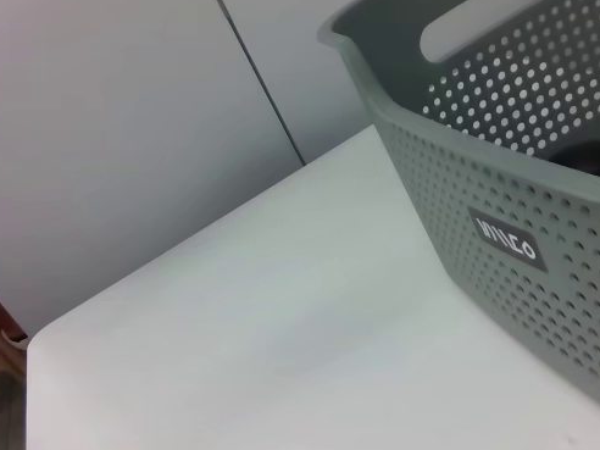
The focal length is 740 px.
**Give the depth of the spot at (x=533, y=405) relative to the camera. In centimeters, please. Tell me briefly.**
39.3cm from the camera.

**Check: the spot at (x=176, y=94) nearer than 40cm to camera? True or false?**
False

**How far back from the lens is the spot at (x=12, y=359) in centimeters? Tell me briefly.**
227.8cm or so.

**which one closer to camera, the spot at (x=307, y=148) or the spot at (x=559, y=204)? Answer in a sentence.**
I'd say the spot at (x=559, y=204).

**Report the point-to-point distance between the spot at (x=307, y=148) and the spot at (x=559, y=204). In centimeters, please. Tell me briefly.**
Best guess: 59.1cm.

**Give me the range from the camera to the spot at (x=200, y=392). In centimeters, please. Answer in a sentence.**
Its depth is about 54.6cm.

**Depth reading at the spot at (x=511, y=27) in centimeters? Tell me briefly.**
Close to 51.0cm.

